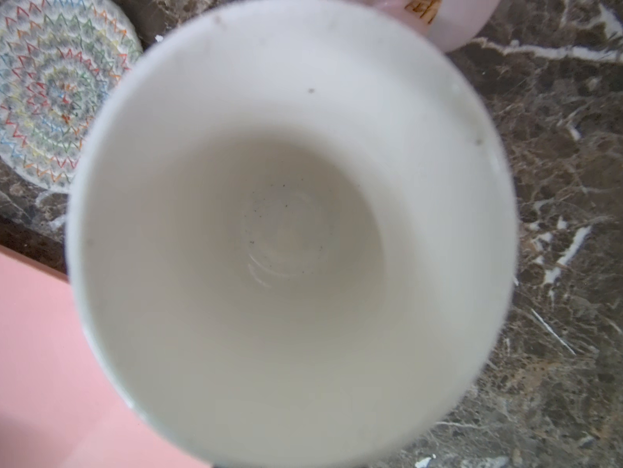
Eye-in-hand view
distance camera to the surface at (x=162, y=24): 0.14 meters
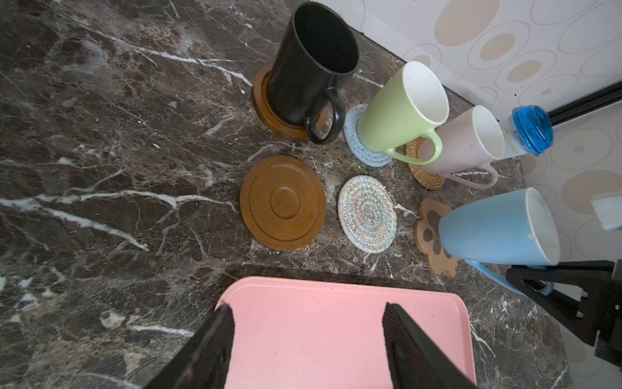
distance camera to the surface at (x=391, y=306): 0.09 meters
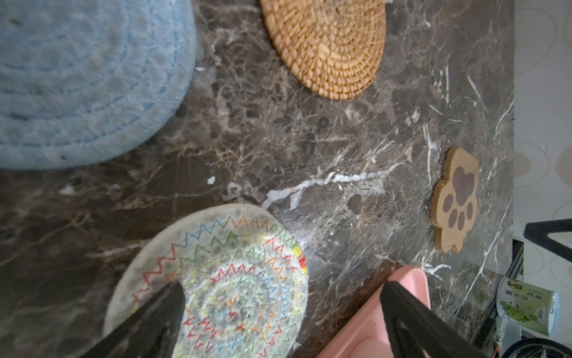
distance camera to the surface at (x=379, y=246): 0.18 meters
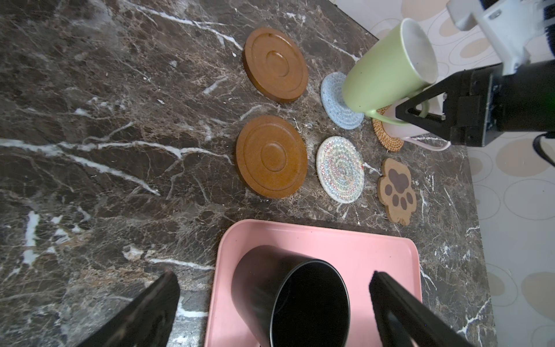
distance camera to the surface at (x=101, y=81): 0.20 meters
